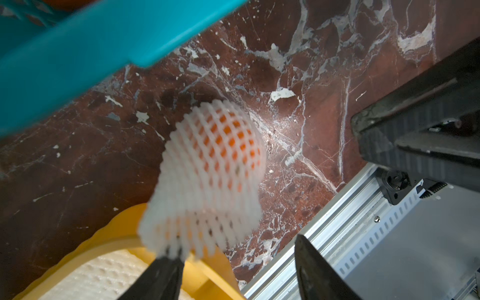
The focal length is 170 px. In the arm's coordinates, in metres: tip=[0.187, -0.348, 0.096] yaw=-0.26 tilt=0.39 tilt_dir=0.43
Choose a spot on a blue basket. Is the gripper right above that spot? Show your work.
Blue basket: at (55, 59)
Where the gripper would land: (214, 183)
Gap right in the image: about -0.053 m
Gap up in the image: about 0.081 m
Image right, in the arm's axes = (cos(yaw), sin(yaw)) = (cos(-0.26), sin(-0.26)) = (0.966, -0.257)
Image up, in the arm's axes = (-sin(yaw), cos(yaw)) = (0.257, 0.966)
Move = gap right * image right + gap up * image up = -0.053 * (0.966, -0.257) + 0.081 * (0.257, 0.966) = (-0.030, 0.092) m
Target = tip + move = (0.187, -0.348) + (-0.030, 0.092) = (0.157, -0.256) m
Distance to move = sqrt((-0.030)^2 + 0.092^2) = 0.097 m
Lined up (within 0.02 m)? 0.097 >= 0.02, so no
